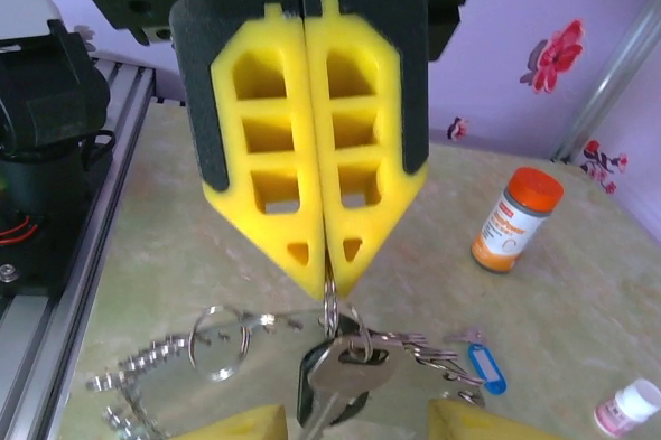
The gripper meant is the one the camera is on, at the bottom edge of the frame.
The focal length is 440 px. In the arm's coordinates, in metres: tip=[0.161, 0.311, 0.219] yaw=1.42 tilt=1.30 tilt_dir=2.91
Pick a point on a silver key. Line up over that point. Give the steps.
Silver key: at (364, 375)
Going straight down, the gripper lands: below the picture
Error right in the picture ≈ 0.005 m
Error up in the picture ≈ 0.018 m
Picture right, in the arm's axes = (cos(yaw), sin(yaw)) = (cos(1.42), sin(1.42)) = (0.150, 0.989)
Picture up, in the arm's axes = (-sin(yaw), cos(yaw)) = (-0.989, 0.150)
Move = error right * picture right + error up * picture up = 0.005 * (0.150, 0.989) + 0.018 * (-0.989, 0.150) = (-0.017, 0.008) m
New position = tip + move = (0.161, 0.311) + (-0.017, 0.008) = (0.144, 0.319) m
Distance to move = sqrt((-0.017)^2 + 0.008^2) = 0.019 m
Already lined up (within 0.02 m)? 0.019 < 0.02, so yes
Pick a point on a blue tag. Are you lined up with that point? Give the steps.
Blue tag: at (489, 371)
Going straight down, the gripper lands: below the picture
Error right in the picture ≈ 0.180 m
Error up in the picture ≈ 0.170 m
Picture right, in the arm's axes = (cos(yaw), sin(yaw)) = (cos(1.42), sin(1.42)) = (0.150, 0.989)
Picture up, in the arm's axes = (-sin(yaw), cos(yaw)) = (-0.989, 0.150)
Move = error right * picture right + error up * picture up = 0.180 * (0.150, 0.989) + 0.170 * (-0.989, 0.150) = (-0.141, 0.204) m
New position = tip + move = (0.161, 0.311) + (-0.141, 0.204) = (0.020, 0.515) m
Distance to move = sqrt((-0.141)^2 + 0.204^2) = 0.248 m
Lined up (within 0.02 m)? 0.248 >= 0.02, so no
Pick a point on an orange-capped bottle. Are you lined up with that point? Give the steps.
Orange-capped bottle: at (514, 217)
Going straight down, the gripper lands: below the picture
Error right in the picture ≈ 0.207 m
Error up in the picture ≈ 0.304 m
Picture right, in the arm's axes = (cos(yaw), sin(yaw)) = (cos(1.42), sin(1.42)) = (0.150, 0.989)
Picture up, in the arm's axes = (-sin(yaw), cos(yaw)) = (-0.989, 0.150)
Move = error right * picture right + error up * picture up = 0.207 * (0.150, 0.989) + 0.304 * (-0.989, 0.150) = (-0.270, 0.250) m
New position = tip + move = (0.161, 0.311) + (-0.270, 0.250) = (-0.109, 0.561) m
Distance to move = sqrt((-0.270)^2 + 0.250^2) = 0.368 m
Lined up (within 0.02 m)? 0.368 >= 0.02, so no
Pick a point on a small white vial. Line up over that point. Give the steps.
Small white vial: at (627, 406)
Going straight down, the gripper lands: below the picture
Error right in the picture ≈ 0.276 m
Error up in the picture ≈ 0.132 m
Picture right, in the arm's axes = (cos(yaw), sin(yaw)) = (cos(1.42), sin(1.42)) = (0.150, 0.989)
Picture up, in the arm's axes = (-sin(yaw), cos(yaw)) = (-0.989, 0.150)
Move = error right * picture right + error up * picture up = 0.276 * (0.150, 0.989) + 0.132 * (-0.989, 0.150) = (-0.089, 0.293) m
New position = tip + move = (0.161, 0.311) + (-0.089, 0.293) = (0.072, 0.604) m
Distance to move = sqrt((-0.089)^2 + 0.293^2) = 0.306 m
Already lined up (within 0.02 m)? 0.306 >= 0.02, so no
